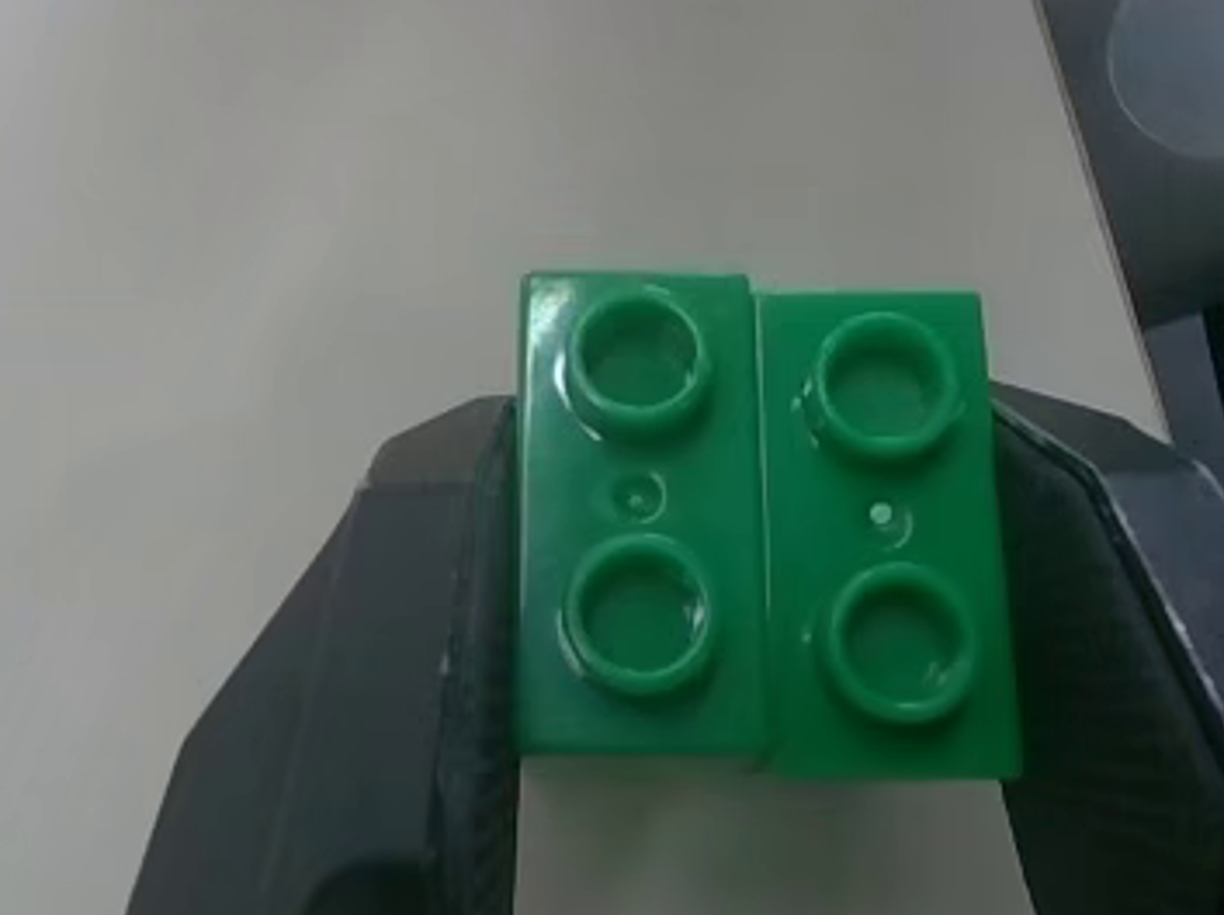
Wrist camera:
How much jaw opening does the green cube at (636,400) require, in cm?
Roughly 1.5 centimeters.
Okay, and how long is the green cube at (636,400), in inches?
My estimate is 1.2 inches.
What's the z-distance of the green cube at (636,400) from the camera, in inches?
Approximately 3.6 inches.
